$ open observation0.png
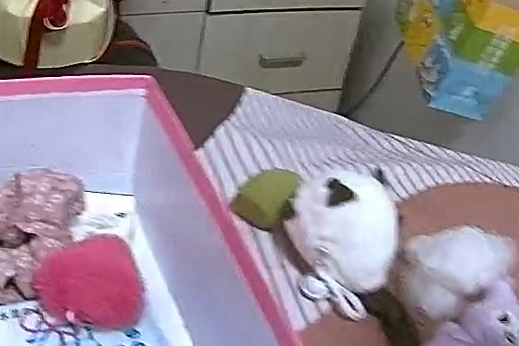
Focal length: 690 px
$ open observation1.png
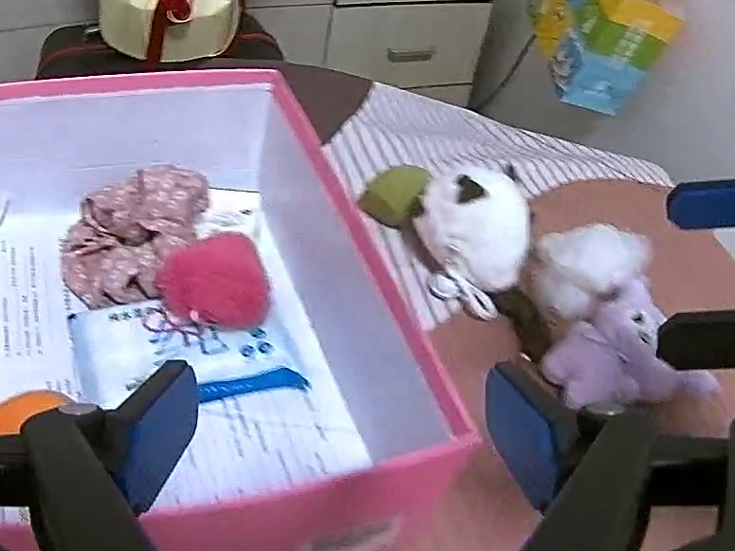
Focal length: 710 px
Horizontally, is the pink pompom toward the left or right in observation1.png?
left
